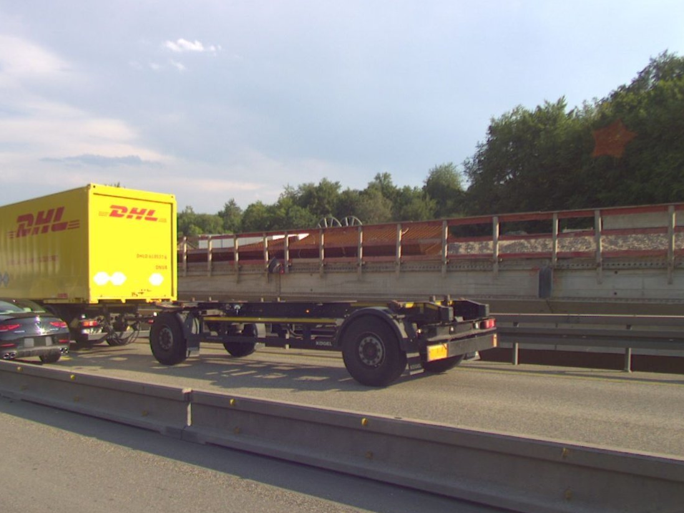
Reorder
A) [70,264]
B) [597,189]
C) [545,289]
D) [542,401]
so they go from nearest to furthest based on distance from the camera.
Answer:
[542,401] < [70,264] < [545,289] < [597,189]

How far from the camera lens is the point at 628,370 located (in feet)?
36.6

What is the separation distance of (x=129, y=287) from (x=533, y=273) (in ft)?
36.3

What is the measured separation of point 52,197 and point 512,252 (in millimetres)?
13738

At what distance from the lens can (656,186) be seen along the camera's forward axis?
61.0m

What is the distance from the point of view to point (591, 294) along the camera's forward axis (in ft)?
56.4

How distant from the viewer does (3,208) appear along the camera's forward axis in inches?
669

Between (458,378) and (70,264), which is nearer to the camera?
(458,378)

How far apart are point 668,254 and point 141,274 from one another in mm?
13110

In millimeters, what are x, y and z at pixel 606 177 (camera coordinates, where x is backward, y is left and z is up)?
(-63688, -25584, 7384)

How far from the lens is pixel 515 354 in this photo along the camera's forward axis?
484 inches

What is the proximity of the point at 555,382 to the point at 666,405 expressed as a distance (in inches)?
86.0

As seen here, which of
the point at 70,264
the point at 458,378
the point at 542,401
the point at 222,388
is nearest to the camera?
the point at 542,401

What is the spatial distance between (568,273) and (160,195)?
11.1 metres

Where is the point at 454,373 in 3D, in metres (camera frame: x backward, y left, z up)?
(-10.95, -1.94, -1.99)

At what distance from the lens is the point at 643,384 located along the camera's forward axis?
31.2 feet

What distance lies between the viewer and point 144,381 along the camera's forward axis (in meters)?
10.3

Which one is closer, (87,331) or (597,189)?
(87,331)

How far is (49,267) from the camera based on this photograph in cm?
1523

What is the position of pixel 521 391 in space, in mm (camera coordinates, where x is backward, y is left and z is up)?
(-8930, -2504, -1862)

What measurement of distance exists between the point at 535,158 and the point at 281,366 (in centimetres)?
7354

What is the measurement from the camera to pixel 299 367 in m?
11.8

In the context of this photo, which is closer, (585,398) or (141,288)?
(585,398)
